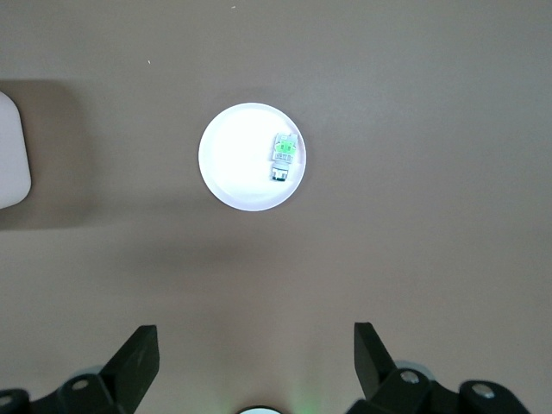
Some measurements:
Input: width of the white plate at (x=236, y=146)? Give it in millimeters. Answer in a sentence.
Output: I'd put it at 184 millimetres.
